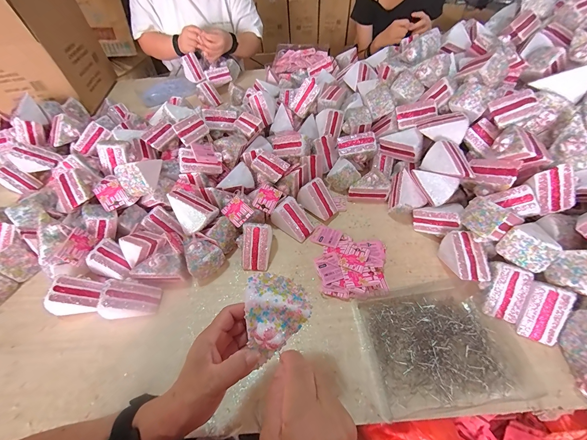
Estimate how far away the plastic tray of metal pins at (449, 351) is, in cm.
39.9
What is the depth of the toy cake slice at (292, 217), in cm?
54.3
